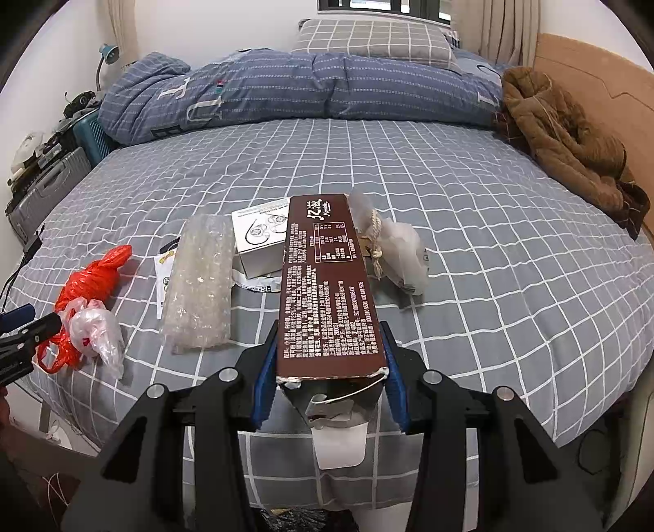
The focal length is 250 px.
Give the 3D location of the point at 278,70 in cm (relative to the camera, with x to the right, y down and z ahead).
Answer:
(-16.2, -57.9, 56.5)

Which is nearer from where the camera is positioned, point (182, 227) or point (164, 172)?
point (182, 227)

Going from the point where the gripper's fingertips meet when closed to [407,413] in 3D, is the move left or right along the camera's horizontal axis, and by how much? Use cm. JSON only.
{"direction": "right", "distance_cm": 2.0}

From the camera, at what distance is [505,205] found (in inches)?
13.29

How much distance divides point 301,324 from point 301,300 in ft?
0.04

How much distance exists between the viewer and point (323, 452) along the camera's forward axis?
135 millimetres

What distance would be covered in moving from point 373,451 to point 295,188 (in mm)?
348

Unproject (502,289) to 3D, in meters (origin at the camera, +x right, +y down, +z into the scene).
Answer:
(0.189, 0.024, 0.235)

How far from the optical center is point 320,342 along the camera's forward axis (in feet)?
0.31

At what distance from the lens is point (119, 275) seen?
23.9 cm

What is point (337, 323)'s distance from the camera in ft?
0.33

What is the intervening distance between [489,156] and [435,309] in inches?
21.01

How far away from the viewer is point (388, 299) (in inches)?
9.07

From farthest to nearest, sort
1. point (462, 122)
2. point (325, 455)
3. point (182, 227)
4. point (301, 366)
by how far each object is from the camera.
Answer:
point (462, 122), point (182, 227), point (325, 455), point (301, 366)

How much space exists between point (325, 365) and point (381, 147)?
53.1cm

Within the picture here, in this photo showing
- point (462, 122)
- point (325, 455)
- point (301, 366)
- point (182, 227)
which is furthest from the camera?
point (462, 122)

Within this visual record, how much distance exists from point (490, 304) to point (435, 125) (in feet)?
2.27

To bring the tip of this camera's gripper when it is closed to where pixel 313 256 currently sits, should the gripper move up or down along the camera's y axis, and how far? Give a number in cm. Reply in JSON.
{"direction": "up", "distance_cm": 4.2}

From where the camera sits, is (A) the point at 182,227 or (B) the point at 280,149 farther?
(B) the point at 280,149

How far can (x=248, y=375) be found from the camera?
76 mm

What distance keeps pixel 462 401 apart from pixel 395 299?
170 mm

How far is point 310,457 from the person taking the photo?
13.9 centimetres

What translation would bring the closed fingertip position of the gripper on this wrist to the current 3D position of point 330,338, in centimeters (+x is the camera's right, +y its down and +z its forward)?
(-0.2, -0.9, -3.3)

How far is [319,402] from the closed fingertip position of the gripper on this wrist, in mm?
42

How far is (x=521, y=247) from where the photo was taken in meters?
0.28

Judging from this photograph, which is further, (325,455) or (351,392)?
(325,455)

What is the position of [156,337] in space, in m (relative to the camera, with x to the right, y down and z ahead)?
(-0.172, 0.069, 0.195)
